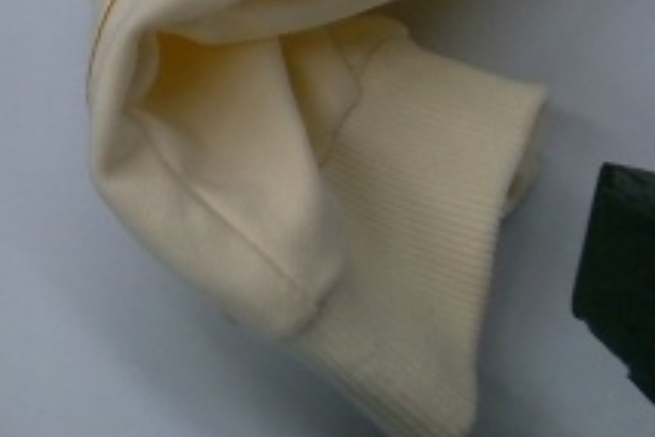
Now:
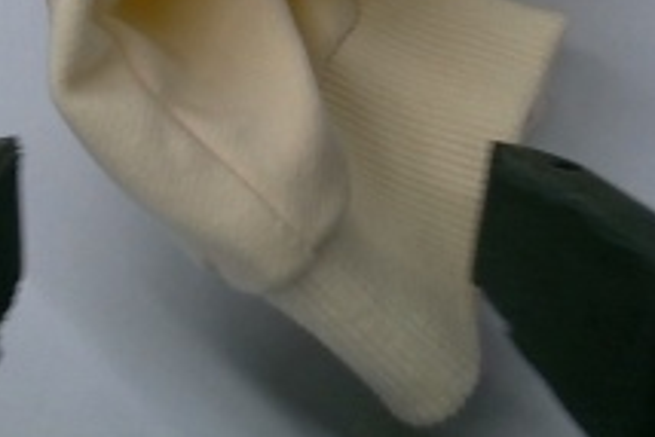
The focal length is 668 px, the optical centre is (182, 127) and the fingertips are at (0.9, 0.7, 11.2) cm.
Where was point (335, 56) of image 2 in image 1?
[341, 129]
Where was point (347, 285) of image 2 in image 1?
[350, 334]
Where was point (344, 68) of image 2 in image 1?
[349, 140]
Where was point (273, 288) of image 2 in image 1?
[283, 338]
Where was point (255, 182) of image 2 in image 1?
[263, 246]
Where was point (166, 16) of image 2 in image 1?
[187, 105]
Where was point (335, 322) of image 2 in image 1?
[340, 367]
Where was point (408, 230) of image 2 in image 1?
[408, 283]
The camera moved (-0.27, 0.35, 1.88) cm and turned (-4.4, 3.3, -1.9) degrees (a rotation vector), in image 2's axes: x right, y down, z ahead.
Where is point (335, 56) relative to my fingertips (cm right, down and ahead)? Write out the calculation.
In image 1: (341, 129)
Lens distortion: small
Corrected for the turn = (341, 129) rotated by (4.4, -3.3, 1.9) degrees = (302, 82)
Disparity in x = 302 − 335 = -33 px
Pixels from centre = 302 − 182 = 120 px
Depth = (focal length × move right − pixels from centre × move ahead) ÷ disparity = (668 × (-0.27) − 120 × 1.88) ÷ (-33) = (-180.36 − 225.6) ÷ (-33) = -405.96 ÷ (-33) = 12.3 cm
Right of the camera = (x − centre x) × depth ÷ focal length = (335 − 182) × 12.3 ÷ 668 = 2.8 cm
Down from the camera = (y − centre y) × depth ÷ focal length = (56 − 127) × 12.3 ÷ 668 = -1.3 cm
Offset = (right, down, depth) − fingertips = (2.8, -1.3, 12.3) − (0.9, 0.7, 11.2) = (1.9, -2.0, 1.1) cm
Between the fingers? no
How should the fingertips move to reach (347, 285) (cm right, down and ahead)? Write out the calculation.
In image 1: (350, 334)
Lens distortion: small
Corrected for the turn = (350, 334) rotated by (4.4, -3.3, 1.9) degrees = (301, 281)
Disparity in x = 301 − 347 = -46 px
Pixels from centre = 301 − 182 = 119 px
Depth = (focal length × move right − pixels from centre × move ahead) ÷ disparity = (668 × (-0.27) − 119 × 1.88) ÷ (-46) = (-180.36 − 223.72) ÷ (-46) = -404.08 ÷ (-46) = 8.8 cm
Right of the camera = (x − centre x) × depth ÷ focal length = (347 − 182) × 8.8 ÷ 668 = 2.2 cm
Down from the camera = (y − centre y) × depth ÷ focal length = (285 − 127) × 8.8 ÷ 668 = 2.1 cm
Offset = (right, down, depth) − fingertips = (2.2, 2.1, 8.8) − (0.9, 0.7, 11.2) = (1.3, 1.4, -2.4) cm
Between the fingers? maybe
